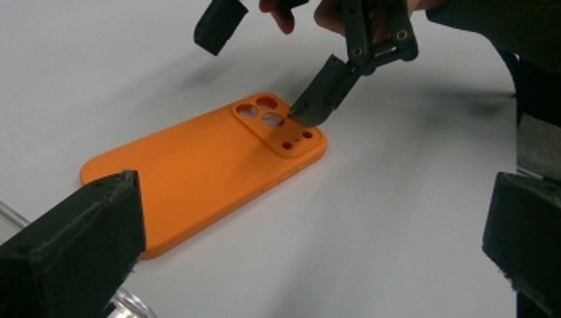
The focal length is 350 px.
quick q: the point at <349, 0> farther from cam than the point at <454, 156>? Yes or no?

no

Estimate the camera's range to the point at <460, 129>.

roughly 12.4 inches

distance from camera to the point at <391, 134>?

roughly 11.5 inches

Please determine how far apart the point at <15, 58> and the point at <460, 129> are.

roughly 15.0 inches

Say the depth of the point at <259, 190>.

roughly 8.6 inches

Give me the range from the camera to the point at <307, 227>.

roughly 8.4 inches

